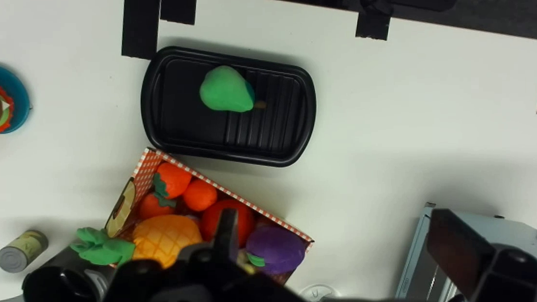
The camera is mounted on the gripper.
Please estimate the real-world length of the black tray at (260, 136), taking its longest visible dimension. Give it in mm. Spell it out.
Two hundred fifty-seven millimetres
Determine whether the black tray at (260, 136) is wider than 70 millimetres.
Yes
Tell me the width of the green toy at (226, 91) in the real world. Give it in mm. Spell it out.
Seventy-four millimetres
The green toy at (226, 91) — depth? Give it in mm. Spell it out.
Four hundred ninety-four millimetres
